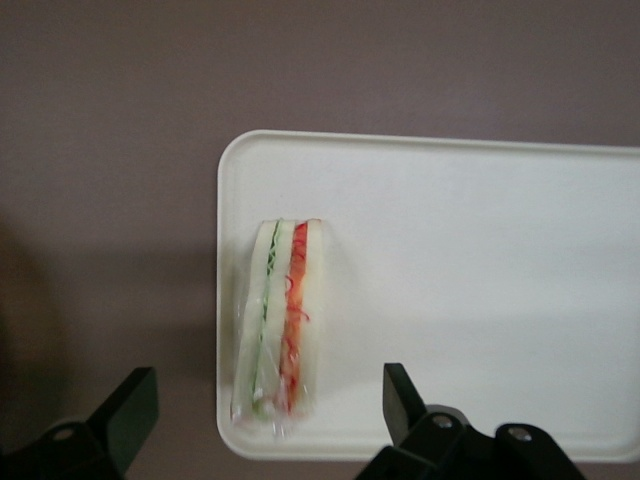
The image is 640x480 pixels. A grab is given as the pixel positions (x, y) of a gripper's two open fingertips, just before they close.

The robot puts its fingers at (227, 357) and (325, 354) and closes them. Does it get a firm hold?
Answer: Yes

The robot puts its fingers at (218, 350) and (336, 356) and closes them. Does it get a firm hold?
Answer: Yes

